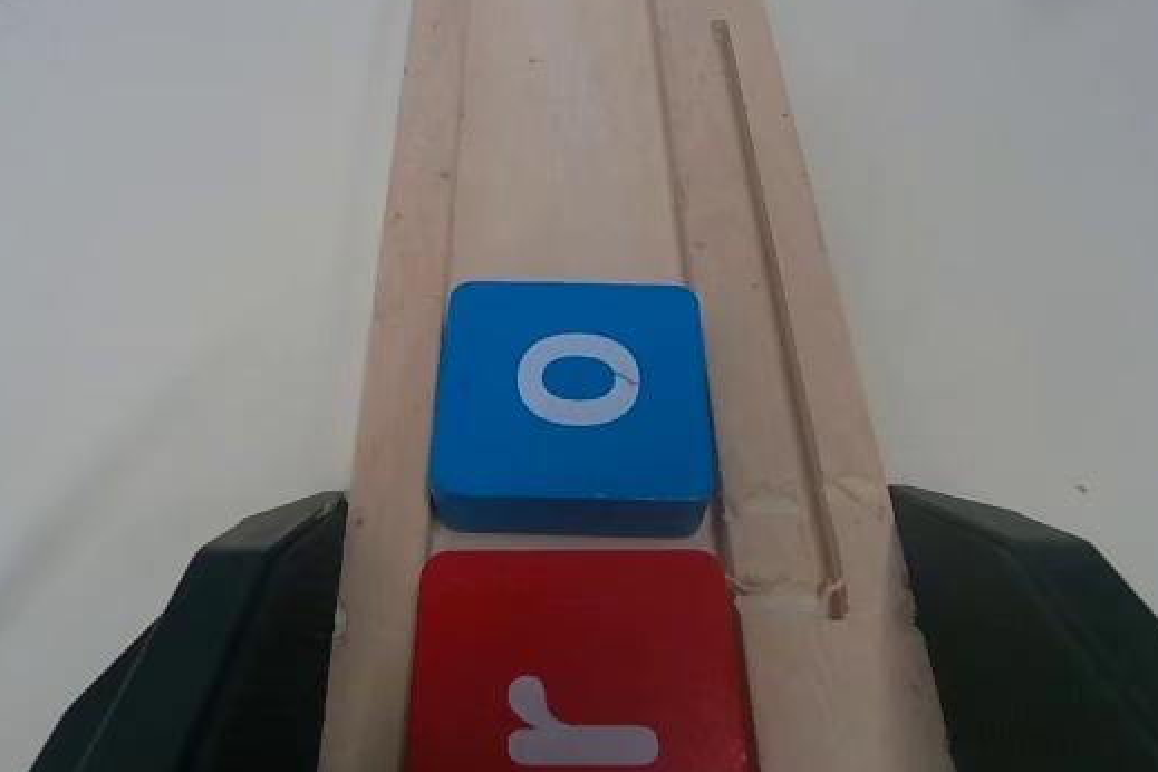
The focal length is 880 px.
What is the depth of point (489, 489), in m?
0.096
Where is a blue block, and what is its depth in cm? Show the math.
Position in the image: (574, 396)
Edge pixels: (437, 405), (707, 411)
Span in pixels = sqrt((707 - 437)^2 + (411 - 405)^2) = 270 px
True span ≈ 3.1 cm
Depth = focal length * true span / span in pixels = 880 * 3.1 / 270 = 10.1 cm
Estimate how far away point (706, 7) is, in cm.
15.2
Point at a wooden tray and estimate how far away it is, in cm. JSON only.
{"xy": [599, 132], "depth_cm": 14.1}
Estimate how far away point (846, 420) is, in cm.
10.8
